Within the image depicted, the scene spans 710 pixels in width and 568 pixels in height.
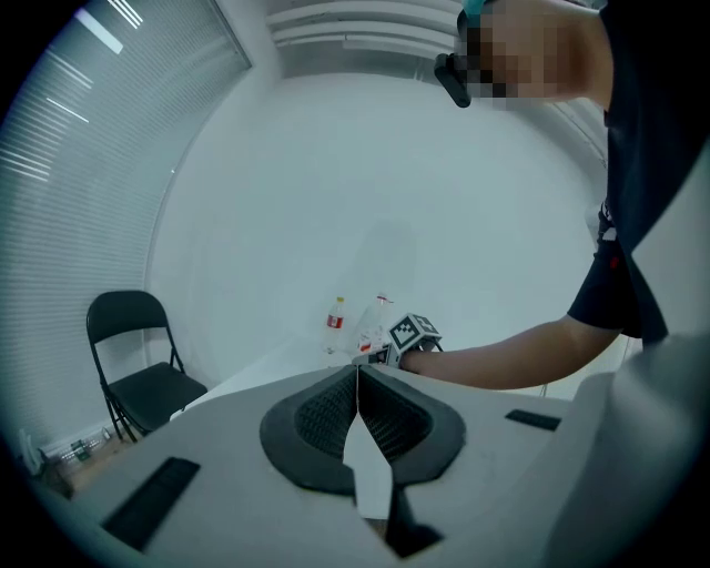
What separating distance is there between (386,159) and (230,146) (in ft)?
3.517

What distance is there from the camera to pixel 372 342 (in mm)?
614

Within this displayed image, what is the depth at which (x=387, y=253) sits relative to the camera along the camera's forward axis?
71.7 cm

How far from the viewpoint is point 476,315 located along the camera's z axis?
2.227ft

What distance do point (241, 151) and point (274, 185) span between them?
47.2cm

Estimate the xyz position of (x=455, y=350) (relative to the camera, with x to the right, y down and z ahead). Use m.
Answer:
(0.463, 0.310, 0.683)

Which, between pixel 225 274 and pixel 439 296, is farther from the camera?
pixel 225 274

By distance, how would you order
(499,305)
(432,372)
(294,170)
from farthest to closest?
(294,170) → (499,305) → (432,372)

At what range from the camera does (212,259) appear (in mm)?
779

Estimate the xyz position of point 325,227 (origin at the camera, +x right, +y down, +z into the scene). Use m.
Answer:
(-0.139, -0.256, 0.741)

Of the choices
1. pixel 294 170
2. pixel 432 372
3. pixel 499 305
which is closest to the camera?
pixel 432 372

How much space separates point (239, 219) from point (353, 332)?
85.0 cm

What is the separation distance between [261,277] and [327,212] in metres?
0.452

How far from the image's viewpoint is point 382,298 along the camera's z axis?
0.648m

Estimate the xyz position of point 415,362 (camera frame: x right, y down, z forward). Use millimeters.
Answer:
(116, 154, 300)

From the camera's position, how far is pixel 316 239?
29.20 inches

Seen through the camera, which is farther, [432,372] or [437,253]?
[437,253]

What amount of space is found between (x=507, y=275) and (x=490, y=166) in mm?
633

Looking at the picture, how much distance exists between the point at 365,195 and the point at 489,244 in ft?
2.137

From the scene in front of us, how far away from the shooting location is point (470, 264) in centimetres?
68.7

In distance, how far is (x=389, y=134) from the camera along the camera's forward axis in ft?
2.414

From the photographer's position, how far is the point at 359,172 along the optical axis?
2.424ft

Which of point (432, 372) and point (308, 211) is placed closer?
point (432, 372)
